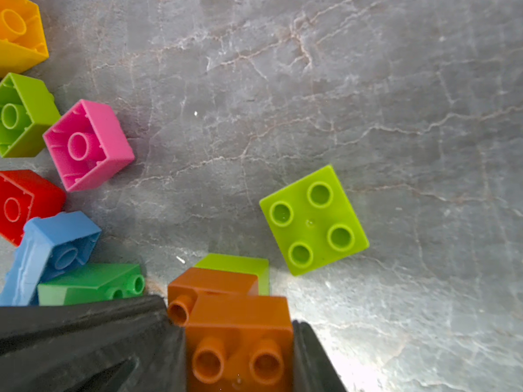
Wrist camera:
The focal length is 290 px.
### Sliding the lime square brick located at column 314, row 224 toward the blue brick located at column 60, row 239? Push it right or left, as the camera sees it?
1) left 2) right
1)

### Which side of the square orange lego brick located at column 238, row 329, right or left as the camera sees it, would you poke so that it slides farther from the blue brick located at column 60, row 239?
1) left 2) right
1)

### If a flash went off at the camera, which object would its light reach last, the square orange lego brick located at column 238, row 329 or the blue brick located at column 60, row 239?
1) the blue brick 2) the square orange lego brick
1)

